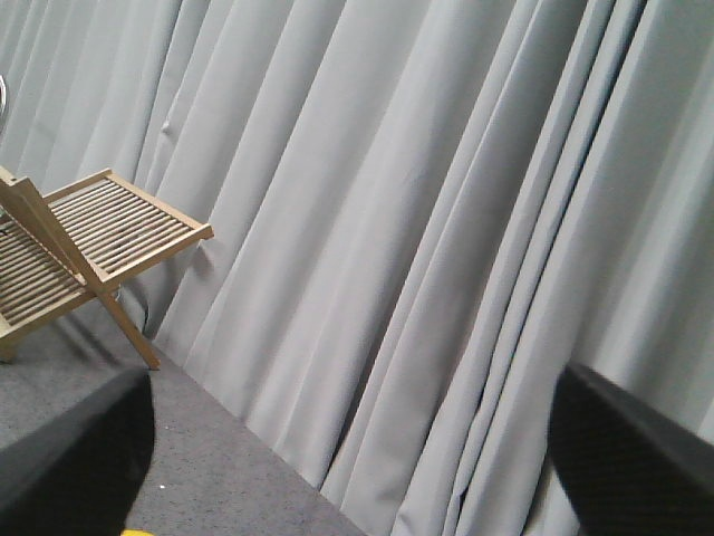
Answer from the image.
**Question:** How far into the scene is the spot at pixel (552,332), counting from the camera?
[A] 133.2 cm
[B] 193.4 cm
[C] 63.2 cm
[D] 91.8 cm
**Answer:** C

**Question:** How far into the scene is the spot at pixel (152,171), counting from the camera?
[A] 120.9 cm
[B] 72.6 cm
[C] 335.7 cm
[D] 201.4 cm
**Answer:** A

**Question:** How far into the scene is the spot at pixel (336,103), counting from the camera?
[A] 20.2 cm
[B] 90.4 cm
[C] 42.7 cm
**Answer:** B

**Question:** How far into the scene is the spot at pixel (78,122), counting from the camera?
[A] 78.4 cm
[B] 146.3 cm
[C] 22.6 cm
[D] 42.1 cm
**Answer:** B

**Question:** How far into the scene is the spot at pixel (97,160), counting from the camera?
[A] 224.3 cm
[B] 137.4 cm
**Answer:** B

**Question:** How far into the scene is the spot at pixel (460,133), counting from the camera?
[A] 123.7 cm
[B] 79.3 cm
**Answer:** B

